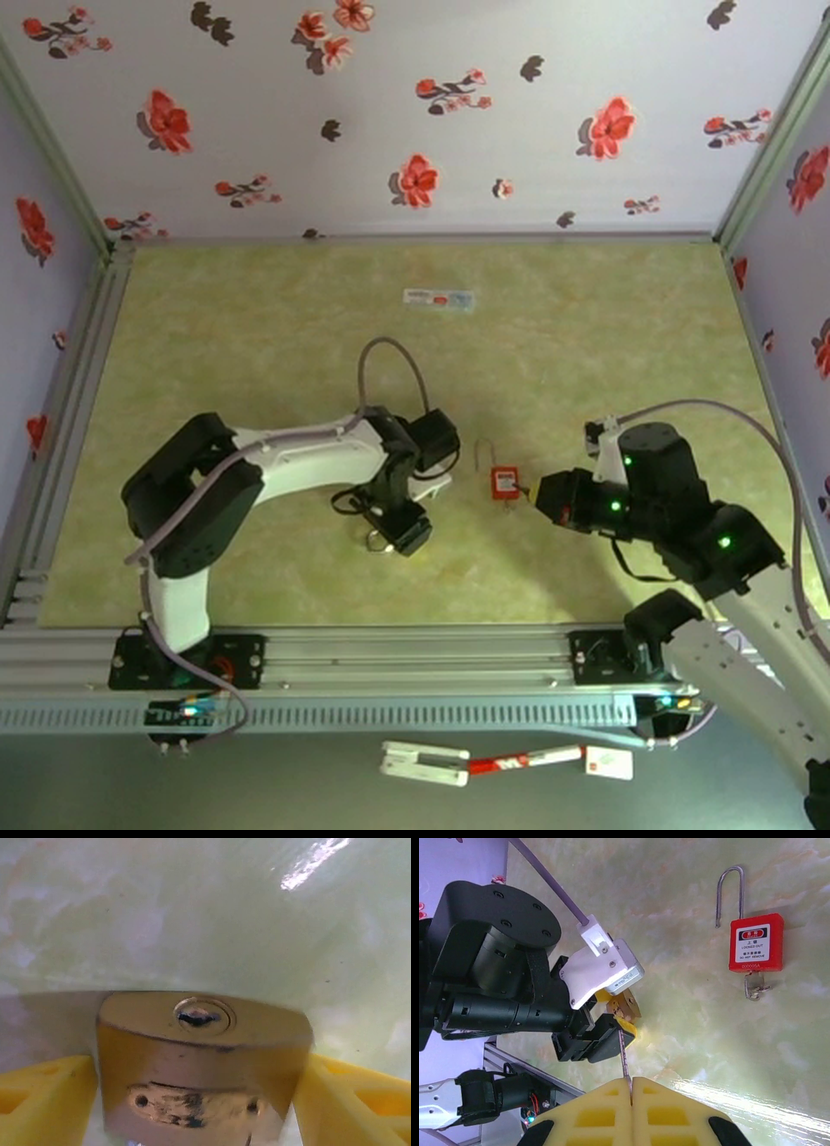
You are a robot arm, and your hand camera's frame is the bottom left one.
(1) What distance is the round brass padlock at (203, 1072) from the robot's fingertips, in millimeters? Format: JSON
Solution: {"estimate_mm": 24}
